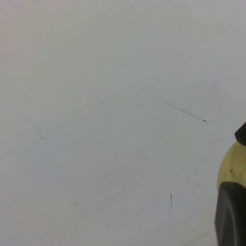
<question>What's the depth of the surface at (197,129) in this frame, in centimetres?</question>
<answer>55.3 cm.</answer>
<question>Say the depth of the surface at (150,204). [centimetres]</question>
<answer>Maybe 52.0 cm.</answer>
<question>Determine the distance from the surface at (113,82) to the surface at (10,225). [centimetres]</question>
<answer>approx 27.7 cm</answer>
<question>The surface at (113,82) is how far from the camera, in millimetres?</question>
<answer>Approximately 502 mm.</answer>
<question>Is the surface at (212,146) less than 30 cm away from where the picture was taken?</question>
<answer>No.</answer>
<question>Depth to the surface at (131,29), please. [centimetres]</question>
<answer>I'd say 50.7 cm.</answer>
